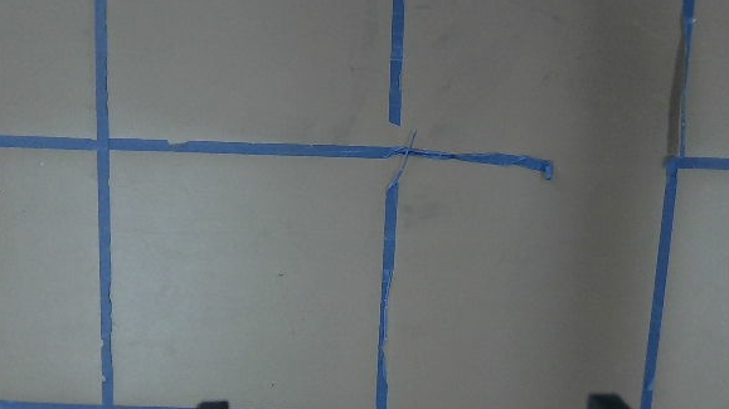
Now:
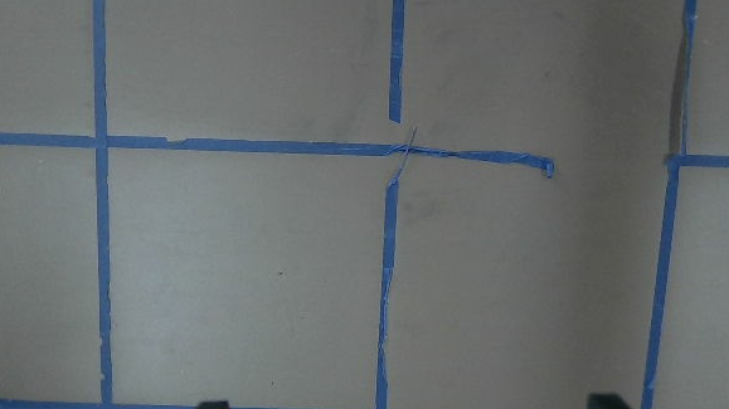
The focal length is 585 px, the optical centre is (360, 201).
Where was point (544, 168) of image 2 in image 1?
[543, 170]
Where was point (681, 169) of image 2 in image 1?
[680, 171]
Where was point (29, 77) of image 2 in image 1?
[31, 80]
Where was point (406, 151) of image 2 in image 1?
[405, 154]
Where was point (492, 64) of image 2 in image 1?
[492, 67]
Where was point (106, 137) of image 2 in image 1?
[108, 140]
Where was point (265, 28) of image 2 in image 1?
[265, 31]
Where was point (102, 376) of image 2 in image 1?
[103, 378]
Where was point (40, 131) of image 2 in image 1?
[42, 134]
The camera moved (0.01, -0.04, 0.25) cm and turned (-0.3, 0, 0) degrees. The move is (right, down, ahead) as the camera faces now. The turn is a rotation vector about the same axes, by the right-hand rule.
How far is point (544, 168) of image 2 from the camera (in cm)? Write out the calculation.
Same point in image 1: (543, 170)
Lens distortion: small
With the camera's turn undone = (543, 170) rotated by (0.3, 0, 0) degrees = (543, 167)
Shift in x = 543 - 544 = -1 px, too small to triangulate
Estimated depth ≈ 49.3 cm
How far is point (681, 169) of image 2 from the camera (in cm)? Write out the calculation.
Same point in image 1: (680, 171)
Lens distortion: small
With the camera's turn undone = (680, 171) rotated by (0.3, 0, 0) degrees = (680, 168)
Shift in x = 680 - 681 = -1 px, too small to triangulate
Estimated depth ≈ 49.3 cm
